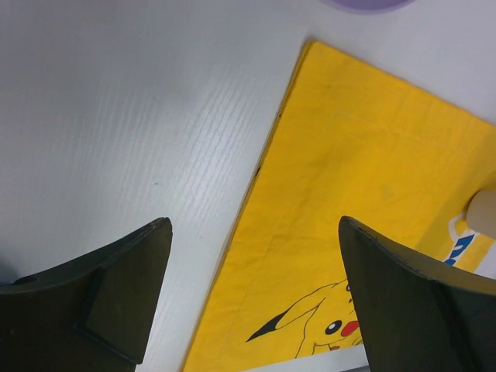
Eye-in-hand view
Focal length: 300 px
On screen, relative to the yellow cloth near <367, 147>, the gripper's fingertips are lower.
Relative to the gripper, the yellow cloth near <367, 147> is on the right.
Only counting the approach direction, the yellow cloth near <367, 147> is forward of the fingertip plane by 13.9 cm.
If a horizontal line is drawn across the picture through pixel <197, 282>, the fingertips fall above it.
